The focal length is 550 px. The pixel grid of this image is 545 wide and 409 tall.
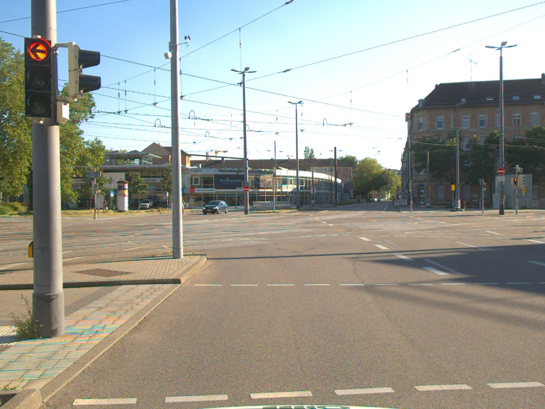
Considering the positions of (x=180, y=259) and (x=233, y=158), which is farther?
(x=233, y=158)

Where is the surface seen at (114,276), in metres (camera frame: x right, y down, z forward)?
(-3.01, 1.31, 10.49)

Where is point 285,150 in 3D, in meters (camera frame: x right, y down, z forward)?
(1.22, -4.66, 50.15)

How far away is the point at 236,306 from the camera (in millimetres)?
8147

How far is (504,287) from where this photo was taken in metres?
10.2

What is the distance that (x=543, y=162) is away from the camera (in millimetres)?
77326

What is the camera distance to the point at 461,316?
7.64m

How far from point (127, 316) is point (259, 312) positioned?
5.97ft

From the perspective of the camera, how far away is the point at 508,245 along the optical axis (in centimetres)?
1942

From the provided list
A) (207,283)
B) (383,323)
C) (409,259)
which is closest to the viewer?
(383,323)

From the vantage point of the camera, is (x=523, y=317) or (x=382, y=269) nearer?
(x=523, y=317)

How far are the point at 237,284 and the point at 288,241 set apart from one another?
32.7 feet

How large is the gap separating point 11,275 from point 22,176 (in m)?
58.3

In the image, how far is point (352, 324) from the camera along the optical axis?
695 centimetres

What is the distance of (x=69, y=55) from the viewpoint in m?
6.06

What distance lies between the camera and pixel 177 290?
9.41 meters

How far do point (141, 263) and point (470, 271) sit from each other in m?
7.61

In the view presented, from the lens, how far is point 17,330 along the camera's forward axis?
664 cm

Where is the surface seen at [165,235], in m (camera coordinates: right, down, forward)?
(-4.76, 1.32, 24.39)

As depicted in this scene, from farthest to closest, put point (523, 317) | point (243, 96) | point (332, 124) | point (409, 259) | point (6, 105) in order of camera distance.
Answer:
point (6, 105), point (243, 96), point (332, 124), point (409, 259), point (523, 317)

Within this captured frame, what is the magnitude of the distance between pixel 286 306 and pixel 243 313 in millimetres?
784

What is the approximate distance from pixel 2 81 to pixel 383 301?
65682 millimetres

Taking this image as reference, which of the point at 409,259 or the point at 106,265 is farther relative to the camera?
the point at 409,259
